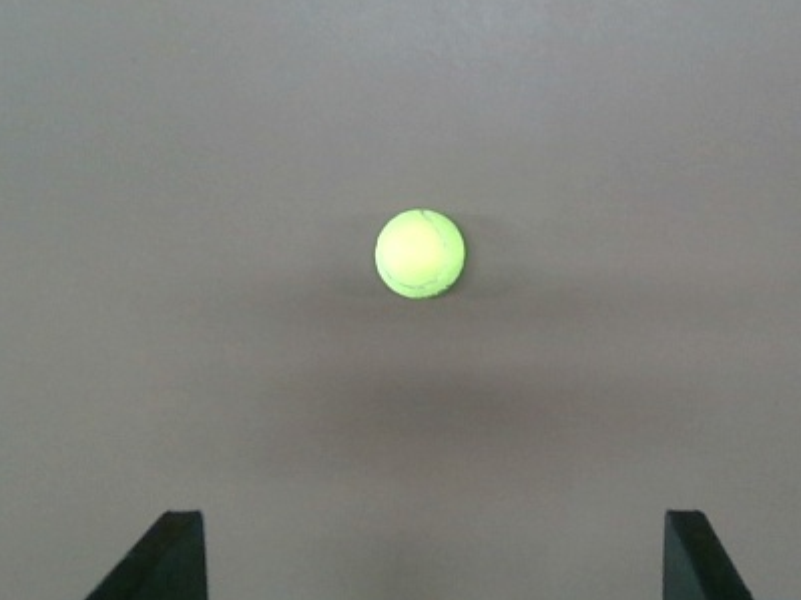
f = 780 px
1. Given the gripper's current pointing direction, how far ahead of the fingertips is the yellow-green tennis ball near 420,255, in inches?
15.8 inches.
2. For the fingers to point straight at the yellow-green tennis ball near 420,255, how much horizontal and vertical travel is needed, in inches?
Left: 1.5 inches and up: 0.3 inches.
